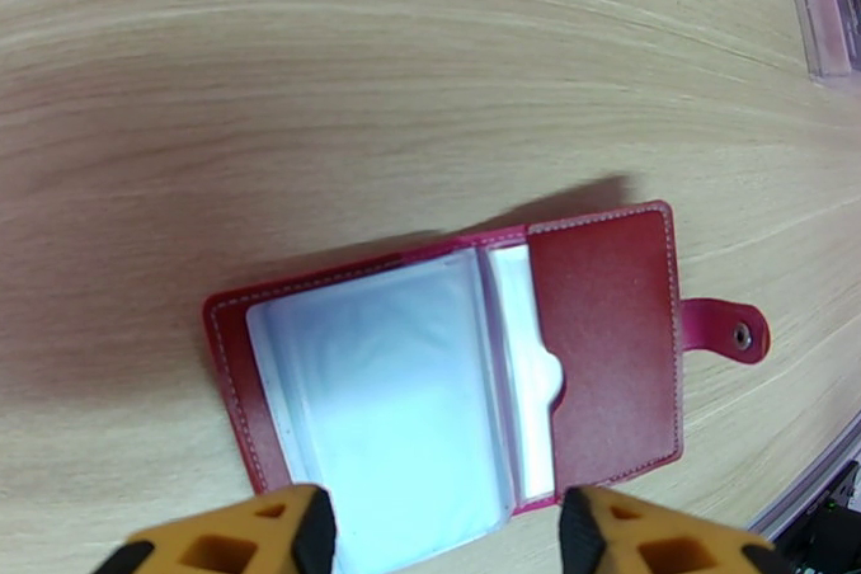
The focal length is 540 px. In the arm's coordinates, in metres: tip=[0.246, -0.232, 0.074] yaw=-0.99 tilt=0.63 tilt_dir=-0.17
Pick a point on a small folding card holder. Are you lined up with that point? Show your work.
Small folding card holder: at (605, 347)
Going straight down, the gripper lands at: (355, 417)
Gap right in the picture ~ 0.089 m
Gap up in the picture ~ 0.011 m
Picture right, in the arm's axes = (cos(yaw), sin(yaw)) = (cos(-0.99), sin(-0.99)) = (0.549, -0.836)
Picture up, in the arm's axes = (-sin(yaw), cos(yaw)) = (0.836, 0.549)
Move = gap right * picture right + gap up * picture up = 0.089 * (0.549, -0.836) + 0.011 * (0.836, 0.549) = (0.058, -0.068) m
Target = tip + move = (0.246, -0.232) + (0.058, -0.068) = (0.304, -0.300) m
Distance to move = sqrt(0.058**2 + (-0.068)**2) = 0.089 m
Lined up (within 0.02 m)? 0.089 >= 0.02, so no
